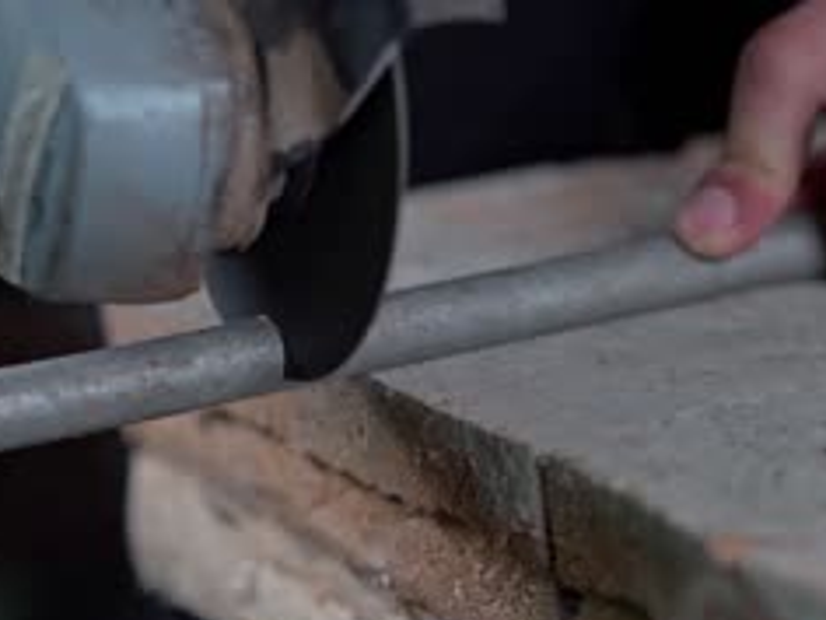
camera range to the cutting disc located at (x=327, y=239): 58 centimeters
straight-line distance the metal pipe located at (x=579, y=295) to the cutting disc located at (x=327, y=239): 8 centimeters
